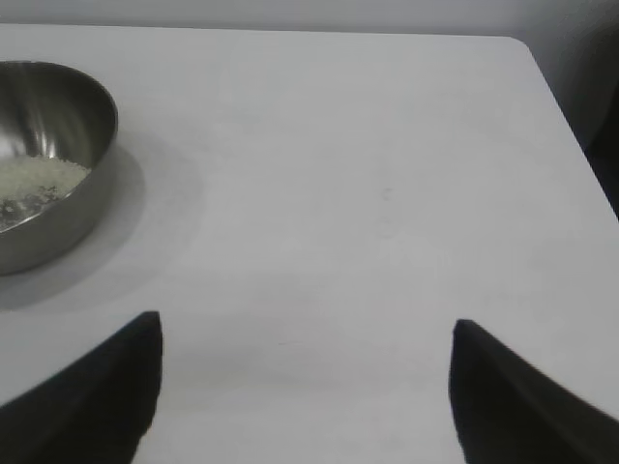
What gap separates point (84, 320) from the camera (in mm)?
374

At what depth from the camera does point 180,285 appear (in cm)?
39.6

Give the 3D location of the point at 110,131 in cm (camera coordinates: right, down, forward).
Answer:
(-17.3, -7.7, 42.8)

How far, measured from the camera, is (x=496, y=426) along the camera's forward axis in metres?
0.096

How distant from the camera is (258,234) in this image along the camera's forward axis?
1.420ft

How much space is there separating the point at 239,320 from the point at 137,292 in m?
0.085

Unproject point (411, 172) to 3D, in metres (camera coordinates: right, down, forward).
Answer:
(0.097, -0.048, 0.488)

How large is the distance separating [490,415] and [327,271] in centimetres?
30.9

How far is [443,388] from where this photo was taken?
1.128ft

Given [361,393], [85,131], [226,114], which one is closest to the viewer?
[361,393]

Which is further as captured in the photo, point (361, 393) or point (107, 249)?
point (107, 249)

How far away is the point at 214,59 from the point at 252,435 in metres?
0.461

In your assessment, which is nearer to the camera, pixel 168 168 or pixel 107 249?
pixel 107 249

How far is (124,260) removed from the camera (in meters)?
0.411

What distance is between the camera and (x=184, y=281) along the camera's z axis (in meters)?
0.399

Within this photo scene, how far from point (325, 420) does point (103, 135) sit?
1.003ft

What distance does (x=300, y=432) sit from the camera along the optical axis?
323 mm

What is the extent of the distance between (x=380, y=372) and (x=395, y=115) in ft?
0.987

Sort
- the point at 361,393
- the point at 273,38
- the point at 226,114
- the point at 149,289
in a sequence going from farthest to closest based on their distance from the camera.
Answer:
1. the point at 273,38
2. the point at 226,114
3. the point at 149,289
4. the point at 361,393

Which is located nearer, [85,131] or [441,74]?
[85,131]

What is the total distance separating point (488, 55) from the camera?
0.634m

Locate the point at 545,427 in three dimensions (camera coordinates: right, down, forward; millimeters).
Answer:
(37, 33, 79)

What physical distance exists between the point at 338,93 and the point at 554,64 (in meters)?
0.367
